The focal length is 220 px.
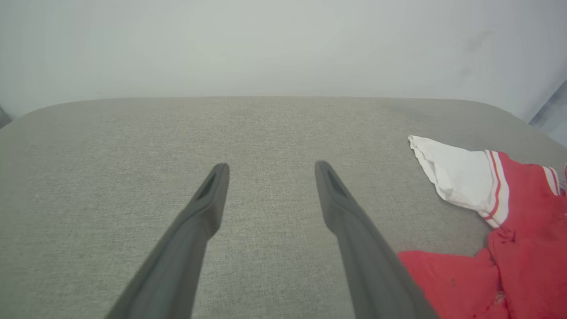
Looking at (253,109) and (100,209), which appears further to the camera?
(253,109)

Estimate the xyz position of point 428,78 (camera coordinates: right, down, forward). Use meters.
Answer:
(0.469, -0.239, 0.678)

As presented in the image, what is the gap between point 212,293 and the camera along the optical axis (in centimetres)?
17.3

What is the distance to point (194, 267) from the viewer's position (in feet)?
0.220

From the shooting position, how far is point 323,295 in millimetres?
179

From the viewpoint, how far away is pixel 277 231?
0.213 meters

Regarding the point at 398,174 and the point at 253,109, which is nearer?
the point at 398,174

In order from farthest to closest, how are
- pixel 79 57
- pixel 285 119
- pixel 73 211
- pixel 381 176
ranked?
pixel 79 57 > pixel 285 119 > pixel 381 176 > pixel 73 211

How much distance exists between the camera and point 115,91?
579 millimetres

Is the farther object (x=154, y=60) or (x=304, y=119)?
(x=154, y=60)

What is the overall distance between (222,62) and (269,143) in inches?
14.42

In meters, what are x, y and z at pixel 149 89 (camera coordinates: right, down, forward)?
(-0.358, -0.175, 0.585)

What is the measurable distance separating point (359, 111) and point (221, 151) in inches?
10.68

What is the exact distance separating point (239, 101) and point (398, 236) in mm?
348

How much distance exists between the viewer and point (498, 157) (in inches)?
12.48

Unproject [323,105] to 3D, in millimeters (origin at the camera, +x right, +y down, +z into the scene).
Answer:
(84, -96, 435)

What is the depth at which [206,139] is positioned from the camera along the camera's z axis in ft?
1.029

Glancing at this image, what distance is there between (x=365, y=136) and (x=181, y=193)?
276mm

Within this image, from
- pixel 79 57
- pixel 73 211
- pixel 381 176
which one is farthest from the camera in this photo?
pixel 79 57

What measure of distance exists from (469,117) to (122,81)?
0.833 m

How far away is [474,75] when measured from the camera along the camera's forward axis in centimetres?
69.4

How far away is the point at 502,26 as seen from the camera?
604 mm

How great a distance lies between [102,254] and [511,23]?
1.065 m
